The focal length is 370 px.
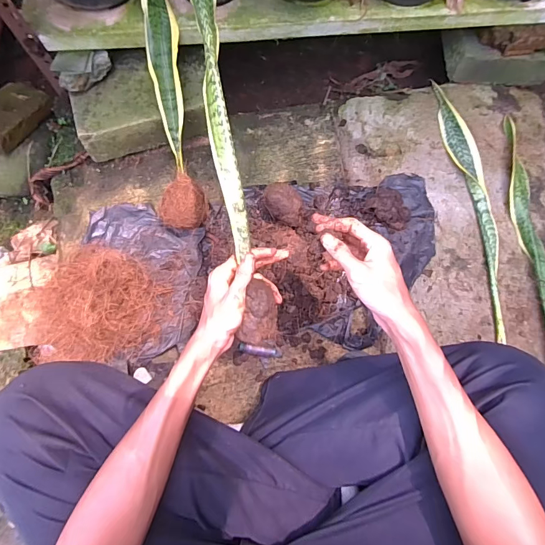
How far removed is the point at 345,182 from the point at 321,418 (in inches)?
17.00

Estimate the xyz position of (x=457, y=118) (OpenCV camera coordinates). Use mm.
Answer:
(374, -314, 726)

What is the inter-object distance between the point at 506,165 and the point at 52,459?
861 millimetres

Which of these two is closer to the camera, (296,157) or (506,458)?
(506,458)

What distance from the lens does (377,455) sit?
0.454m

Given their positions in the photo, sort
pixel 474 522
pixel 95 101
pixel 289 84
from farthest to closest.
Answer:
1. pixel 289 84
2. pixel 95 101
3. pixel 474 522

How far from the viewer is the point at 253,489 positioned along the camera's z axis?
47.6 centimetres

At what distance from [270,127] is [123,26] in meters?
0.312

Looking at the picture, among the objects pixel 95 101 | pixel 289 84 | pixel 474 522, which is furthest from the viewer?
pixel 289 84

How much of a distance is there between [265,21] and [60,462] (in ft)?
2.273

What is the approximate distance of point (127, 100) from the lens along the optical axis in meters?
0.654

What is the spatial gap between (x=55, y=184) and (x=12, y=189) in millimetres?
105

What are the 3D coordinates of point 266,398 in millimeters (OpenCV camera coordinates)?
(-9, 187, 586)

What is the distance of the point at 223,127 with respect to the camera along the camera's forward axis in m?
0.431

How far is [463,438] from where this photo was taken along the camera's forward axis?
365 millimetres

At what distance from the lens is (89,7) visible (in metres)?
0.583

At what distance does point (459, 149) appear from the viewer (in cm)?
72.6

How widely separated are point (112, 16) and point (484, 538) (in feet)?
2.829

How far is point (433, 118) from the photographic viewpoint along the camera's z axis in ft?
2.461

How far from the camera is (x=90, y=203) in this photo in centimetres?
68.9

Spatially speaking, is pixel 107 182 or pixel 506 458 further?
pixel 107 182

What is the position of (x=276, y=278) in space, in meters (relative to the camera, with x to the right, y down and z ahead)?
(0.006, 0.006, 0.628)

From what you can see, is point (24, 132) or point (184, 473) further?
point (24, 132)
